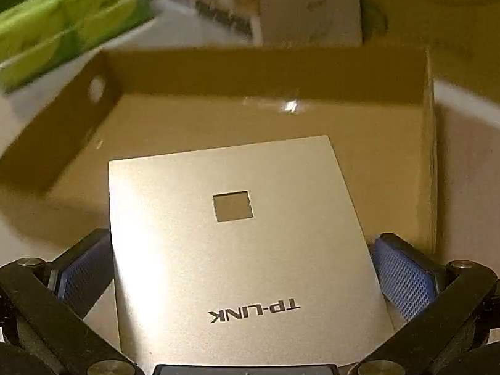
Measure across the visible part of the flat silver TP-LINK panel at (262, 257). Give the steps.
True size: about 7.4 cm
Edge pixels: (115, 273), (367, 246)
Size in the image = sqrt((367 - 115)^2 + (273 - 246)^2) = 253 px
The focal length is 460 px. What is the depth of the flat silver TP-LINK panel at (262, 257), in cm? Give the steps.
Depth = focal length * true size / size in the image = 460 * 7.4 / 253 = 13.5 cm
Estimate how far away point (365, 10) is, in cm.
48.3
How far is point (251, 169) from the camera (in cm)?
14.8
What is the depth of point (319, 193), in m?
0.143
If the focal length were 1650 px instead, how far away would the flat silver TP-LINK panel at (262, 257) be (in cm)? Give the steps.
Depth = focal length * true size / size in the image = 1650 * 7.4 / 253 = 48.3 cm
